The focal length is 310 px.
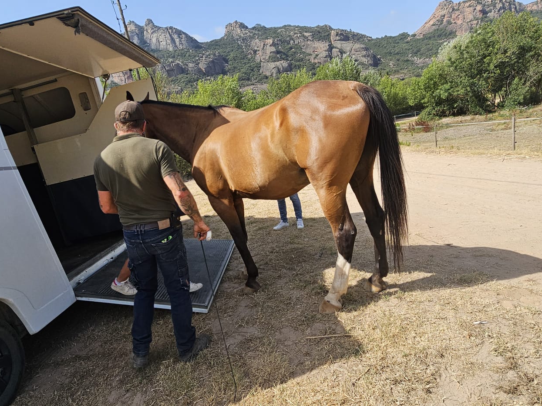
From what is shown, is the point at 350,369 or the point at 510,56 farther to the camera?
the point at 510,56

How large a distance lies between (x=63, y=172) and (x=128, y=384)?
3.67m

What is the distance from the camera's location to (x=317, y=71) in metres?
42.1

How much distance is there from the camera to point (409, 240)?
429 cm

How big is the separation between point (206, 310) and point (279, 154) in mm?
1579

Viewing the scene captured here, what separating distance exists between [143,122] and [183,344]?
1730mm

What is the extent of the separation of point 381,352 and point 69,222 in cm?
488

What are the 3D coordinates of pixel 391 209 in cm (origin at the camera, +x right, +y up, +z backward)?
(113, -6, -298)

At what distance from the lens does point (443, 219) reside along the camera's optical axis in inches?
194

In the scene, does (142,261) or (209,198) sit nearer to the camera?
(142,261)

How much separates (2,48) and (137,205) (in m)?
2.31

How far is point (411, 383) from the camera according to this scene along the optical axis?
6.59ft

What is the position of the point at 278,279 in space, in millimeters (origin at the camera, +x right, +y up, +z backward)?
(84, -872, -3606)

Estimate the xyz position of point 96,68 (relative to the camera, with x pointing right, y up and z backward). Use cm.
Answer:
(-244, 188, -435)

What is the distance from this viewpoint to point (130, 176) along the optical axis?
2.18 meters

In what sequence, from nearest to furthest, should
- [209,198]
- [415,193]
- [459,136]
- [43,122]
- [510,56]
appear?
[209,198]
[43,122]
[415,193]
[459,136]
[510,56]

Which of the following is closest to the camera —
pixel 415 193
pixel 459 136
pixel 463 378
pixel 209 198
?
pixel 463 378

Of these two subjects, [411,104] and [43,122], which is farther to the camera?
[411,104]

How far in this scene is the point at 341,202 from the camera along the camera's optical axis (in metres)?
2.72

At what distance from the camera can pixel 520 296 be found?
2725mm

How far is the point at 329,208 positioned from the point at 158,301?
71.9 inches

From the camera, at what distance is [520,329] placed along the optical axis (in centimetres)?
234

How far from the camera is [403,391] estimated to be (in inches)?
76.9
